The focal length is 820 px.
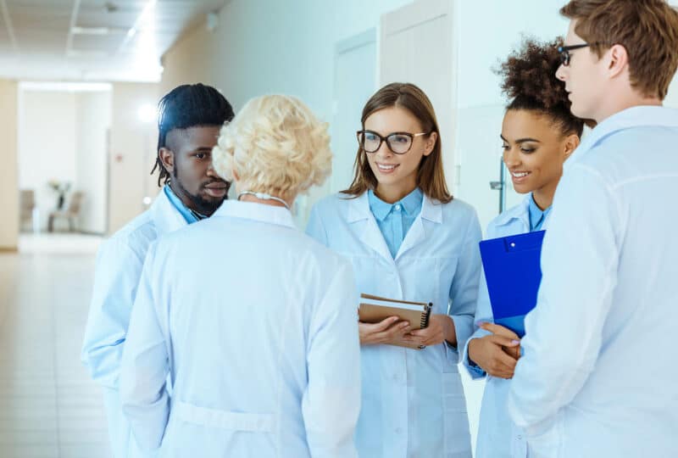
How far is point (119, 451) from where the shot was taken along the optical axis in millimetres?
1904

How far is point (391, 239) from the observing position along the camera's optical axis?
7.47ft

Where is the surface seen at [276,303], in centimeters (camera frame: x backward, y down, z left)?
(-150, 14, 11)

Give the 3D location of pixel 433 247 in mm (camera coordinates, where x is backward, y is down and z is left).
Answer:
(-2221, 49, -256)

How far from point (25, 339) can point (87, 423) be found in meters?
2.72

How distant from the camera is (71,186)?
917 inches

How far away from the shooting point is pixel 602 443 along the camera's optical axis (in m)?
1.48

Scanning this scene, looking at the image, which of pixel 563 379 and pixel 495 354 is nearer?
pixel 563 379

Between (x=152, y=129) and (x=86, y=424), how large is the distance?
47.1ft

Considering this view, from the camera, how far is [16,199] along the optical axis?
17.2 meters

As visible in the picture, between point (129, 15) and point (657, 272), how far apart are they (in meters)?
9.54

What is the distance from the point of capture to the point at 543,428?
1.56 metres

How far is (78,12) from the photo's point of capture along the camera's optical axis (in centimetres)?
985

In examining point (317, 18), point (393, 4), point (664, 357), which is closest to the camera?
point (664, 357)

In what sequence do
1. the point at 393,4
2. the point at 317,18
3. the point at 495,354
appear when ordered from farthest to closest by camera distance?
the point at 317,18, the point at 393,4, the point at 495,354

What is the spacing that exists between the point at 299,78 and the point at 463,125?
2.93 meters

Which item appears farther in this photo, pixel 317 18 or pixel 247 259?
pixel 317 18

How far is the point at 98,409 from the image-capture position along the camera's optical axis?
18.0ft

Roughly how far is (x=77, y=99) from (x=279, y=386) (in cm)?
2322

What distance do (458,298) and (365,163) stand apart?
47 cm

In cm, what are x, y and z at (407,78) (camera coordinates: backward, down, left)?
(-476, -87, -40)

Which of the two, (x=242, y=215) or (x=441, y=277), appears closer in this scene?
(x=242, y=215)

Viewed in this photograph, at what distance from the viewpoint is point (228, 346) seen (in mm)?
1507
